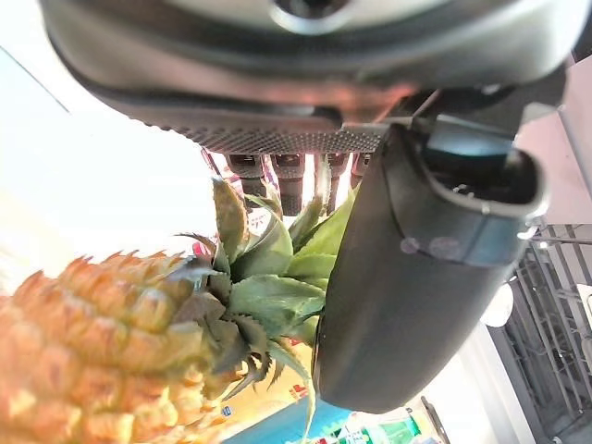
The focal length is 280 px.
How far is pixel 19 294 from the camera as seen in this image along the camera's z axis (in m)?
0.105

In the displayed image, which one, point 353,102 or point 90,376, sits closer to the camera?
point 353,102

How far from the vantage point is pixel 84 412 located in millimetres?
89

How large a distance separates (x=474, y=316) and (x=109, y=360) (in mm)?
111

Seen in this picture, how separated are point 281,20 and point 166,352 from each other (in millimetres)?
102

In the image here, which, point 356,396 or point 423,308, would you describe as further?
point 356,396

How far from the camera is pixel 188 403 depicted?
101 mm

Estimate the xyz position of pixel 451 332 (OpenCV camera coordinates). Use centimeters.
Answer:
(3.4, 2.3, 6.6)

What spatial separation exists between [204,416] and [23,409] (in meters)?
0.057

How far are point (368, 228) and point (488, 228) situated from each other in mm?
22

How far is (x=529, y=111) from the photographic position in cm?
4.7

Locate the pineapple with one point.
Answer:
[103, 342]

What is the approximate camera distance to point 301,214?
4.85 inches

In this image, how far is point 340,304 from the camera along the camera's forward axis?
76 mm

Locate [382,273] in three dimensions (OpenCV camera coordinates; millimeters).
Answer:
(16, 9, 60)

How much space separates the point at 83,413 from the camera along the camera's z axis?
8.9 centimetres

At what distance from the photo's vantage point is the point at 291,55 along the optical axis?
0.140 feet
